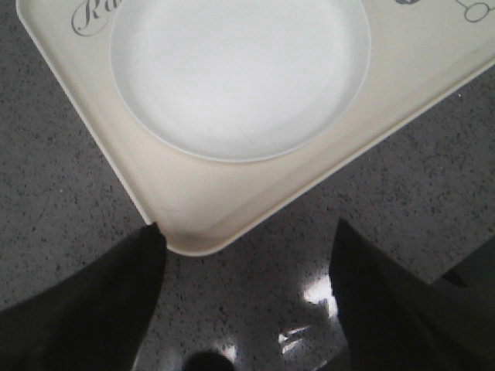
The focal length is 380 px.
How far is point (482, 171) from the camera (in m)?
0.263
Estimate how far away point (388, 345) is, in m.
0.084
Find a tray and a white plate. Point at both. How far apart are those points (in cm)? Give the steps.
Tray: at (431, 45), depth ≈ 28.9 cm
White plate: at (233, 80), depth ≈ 28.5 cm
Offset in the image plane ≈ 15.2 cm
Depth offset = 28.9 - 28.5 = 0.4 cm
Distance = √(offset in the image plane² + depth offset²) = √(15.2² + 0.4²) = 15.2 cm
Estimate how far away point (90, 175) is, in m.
0.271
